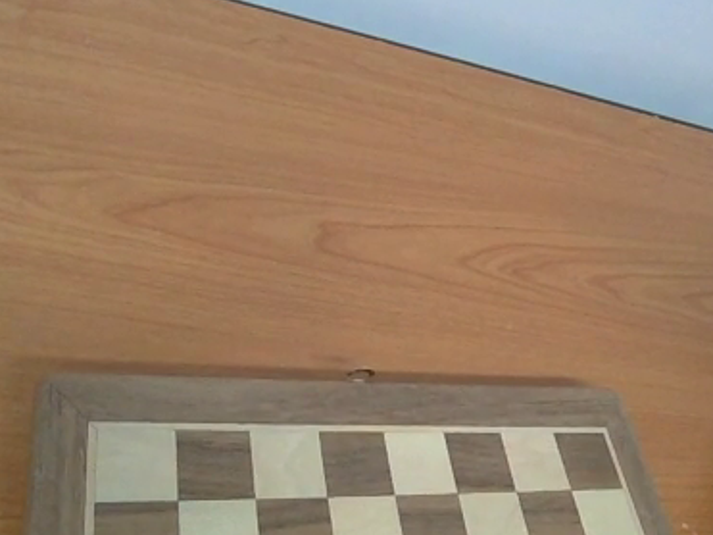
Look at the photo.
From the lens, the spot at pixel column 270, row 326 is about 378 mm away.
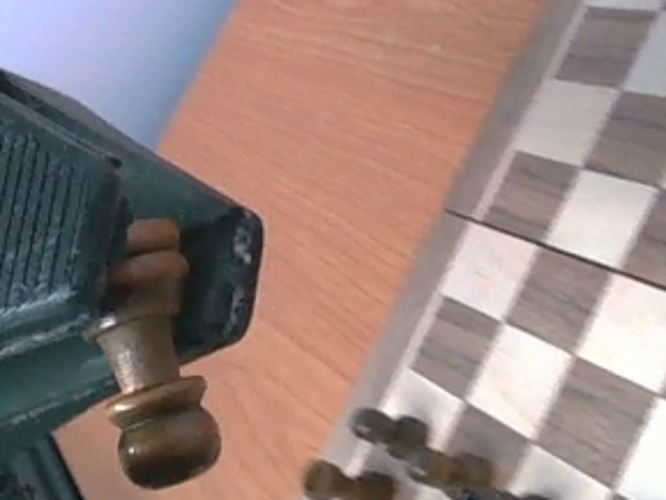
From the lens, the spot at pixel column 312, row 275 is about 437 mm away.
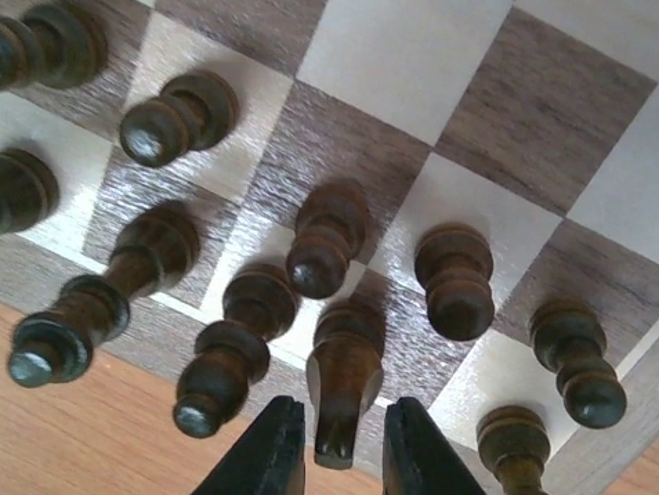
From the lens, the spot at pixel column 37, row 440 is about 192 mm away.
